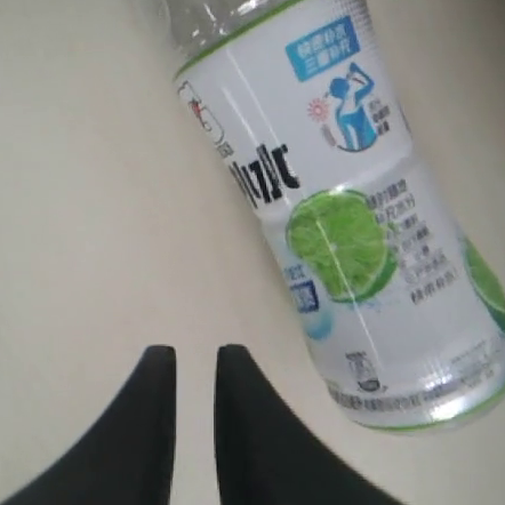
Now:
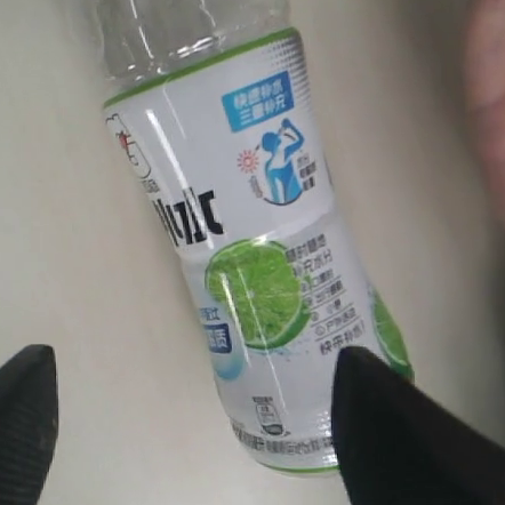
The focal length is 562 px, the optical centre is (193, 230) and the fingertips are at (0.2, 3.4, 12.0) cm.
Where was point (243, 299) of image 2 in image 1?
[326, 253]
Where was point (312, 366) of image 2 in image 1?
[404, 316]
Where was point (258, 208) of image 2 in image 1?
[333, 157]
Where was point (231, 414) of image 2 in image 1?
[325, 375]
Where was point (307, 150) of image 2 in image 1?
[378, 94]
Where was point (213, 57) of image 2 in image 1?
[272, 10]
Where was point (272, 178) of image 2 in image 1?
[344, 125]
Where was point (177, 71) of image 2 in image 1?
[239, 29]
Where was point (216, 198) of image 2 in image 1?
[288, 151]
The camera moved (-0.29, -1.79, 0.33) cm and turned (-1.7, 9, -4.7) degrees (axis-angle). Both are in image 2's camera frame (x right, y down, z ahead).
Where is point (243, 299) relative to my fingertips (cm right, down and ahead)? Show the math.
Same point in image 1: (326, 253)
Lens distortion: small
Corrected for the turn = (326, 253) rotated by (1.7, -9, 4.7) degrees = (234, 243)
Disparity in y = 243 - 299 = -56 px
Pixels from centre = 243 - 230 = 13 px
Depth = (focal length · move down - pixels from centre · move ahead) / disparity = (562 · (-1.79) - 13 · 0.33) / (-56) = (-1005.98 - 4.29) / (-56) = -1010.27 / (-56) = 18.0 cm
Right of the camera = (x - centre x) · depth / focal length = (243 - 193) · 18.0 / 562 = 1.6 cm
Down from the camera = (y - centre y) · depth / focal length = (299 - 230) · 18.0 / 562 = 2.2 cm
Offset = (right, down, depth) - fingertips = (1.6, 2.2, 18.0) - (0.2, 3.4, 12.0) = (1.4, -1.2, 6.0) cm
Between the fingers? no
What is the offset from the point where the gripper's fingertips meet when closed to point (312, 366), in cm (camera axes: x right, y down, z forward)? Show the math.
Same point in image 1: (404, 316)
Lens distortion: small
Corrected for the turn = (404, 316) rotated by (1.7, -9, 4.7) degrees = (301, 308)
Disparity in y = 308 - 366 = -58 px
Pixels from centre = 308 - 230 = 78 px
Depth = (focal length · move down - pixels from centre · move ahead) / disparity = (562 · (-1.79) - 78 · 0.33) / (-58) = (-1005.98 - 25.74) / (-58) = -1031.72 / (-58) = 17.8 cm
Right of the camera = (x - centre x) · depth / focal length = (312 - 193) · 17.8 / 562 = 3.8 cm
Down from the camera = (y - centre y) · depth / focal length = (366 - 230) · 17.8 / 562 = 4.3 cm
Offset = (right, down, depth) - fingertips = (3.8, 4.3, 17.8) - (0.2, 3.4, 12.0) = (3.6, 0.9, 5.8) cm
Between the fingers? no
